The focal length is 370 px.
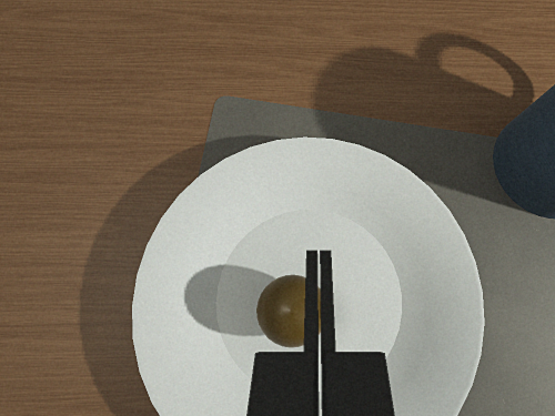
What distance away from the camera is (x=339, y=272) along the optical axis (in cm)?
26.0

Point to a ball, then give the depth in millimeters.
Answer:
[284, 311], 212 millimeters

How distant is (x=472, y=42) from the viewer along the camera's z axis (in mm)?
309

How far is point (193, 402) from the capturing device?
9.08 inches

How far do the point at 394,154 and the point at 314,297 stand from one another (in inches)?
8.45

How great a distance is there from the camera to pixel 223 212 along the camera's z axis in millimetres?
266

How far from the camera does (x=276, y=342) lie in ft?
0.723

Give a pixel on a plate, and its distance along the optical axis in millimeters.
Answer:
(266, 236), 268 millimeters

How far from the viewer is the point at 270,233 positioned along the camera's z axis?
269 mm

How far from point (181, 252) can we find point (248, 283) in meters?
0.049

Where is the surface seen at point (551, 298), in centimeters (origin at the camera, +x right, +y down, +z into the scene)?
(19.7, 6.6, 25.2)

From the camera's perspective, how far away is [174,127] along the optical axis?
0.298 m

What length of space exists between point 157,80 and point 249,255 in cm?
16.1

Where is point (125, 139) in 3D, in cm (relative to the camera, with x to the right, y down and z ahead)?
(-11.4, -5.2, 29.7)

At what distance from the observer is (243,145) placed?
291 mm

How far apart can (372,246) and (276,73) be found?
0.521ft
